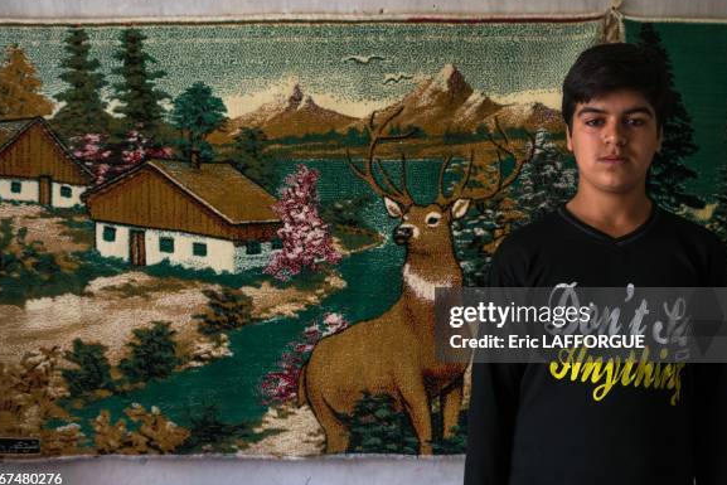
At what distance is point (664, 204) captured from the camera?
4.73ft

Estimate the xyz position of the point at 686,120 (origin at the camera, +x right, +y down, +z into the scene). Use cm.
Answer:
(69, -26, 143)

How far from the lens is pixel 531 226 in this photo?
103 cm

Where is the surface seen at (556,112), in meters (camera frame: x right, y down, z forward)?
(0.41, -0.28, 1.43)

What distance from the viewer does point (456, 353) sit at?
1457 mm

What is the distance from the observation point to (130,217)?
4.83ft

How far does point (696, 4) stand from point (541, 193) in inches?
20.8

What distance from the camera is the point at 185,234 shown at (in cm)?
147

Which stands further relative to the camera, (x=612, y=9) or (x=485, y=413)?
(x=612, y=9)

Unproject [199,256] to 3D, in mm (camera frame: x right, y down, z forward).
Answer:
(-358, 30, 1473)

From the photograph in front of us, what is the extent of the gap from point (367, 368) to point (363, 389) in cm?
5

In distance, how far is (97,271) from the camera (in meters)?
1.48

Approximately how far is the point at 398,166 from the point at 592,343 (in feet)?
1.99

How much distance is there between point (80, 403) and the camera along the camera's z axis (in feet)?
4.85

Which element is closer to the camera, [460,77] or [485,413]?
[485,413]

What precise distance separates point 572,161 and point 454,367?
20.0 inches

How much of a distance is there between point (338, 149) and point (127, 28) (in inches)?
20.6

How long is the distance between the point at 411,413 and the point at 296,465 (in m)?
0.29

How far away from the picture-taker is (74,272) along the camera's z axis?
148 centimetres

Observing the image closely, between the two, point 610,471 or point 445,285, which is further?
point 445,285

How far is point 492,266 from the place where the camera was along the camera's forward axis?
1042 millimetres
